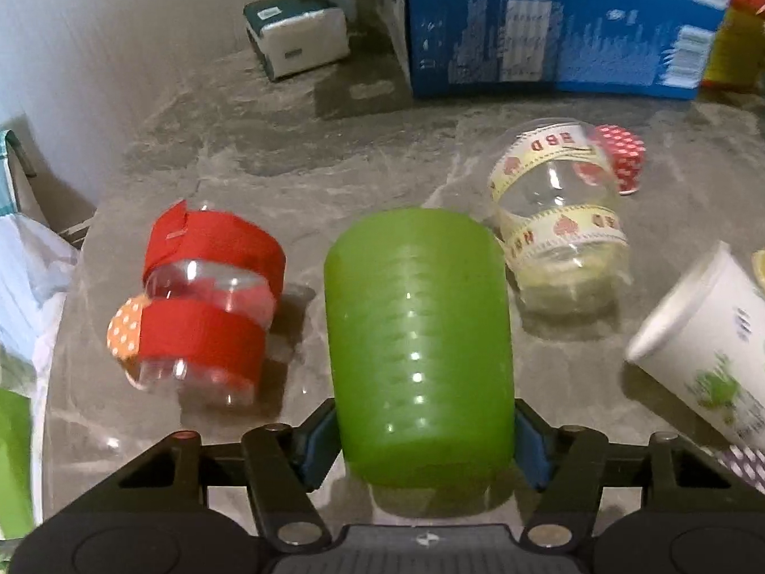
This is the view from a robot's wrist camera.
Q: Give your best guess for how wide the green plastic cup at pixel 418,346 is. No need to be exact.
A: roughly 6 cm
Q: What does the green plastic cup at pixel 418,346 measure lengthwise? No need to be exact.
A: Roughly 9 cm at its longest.
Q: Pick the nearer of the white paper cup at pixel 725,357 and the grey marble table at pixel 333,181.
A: It's the white paper cup.
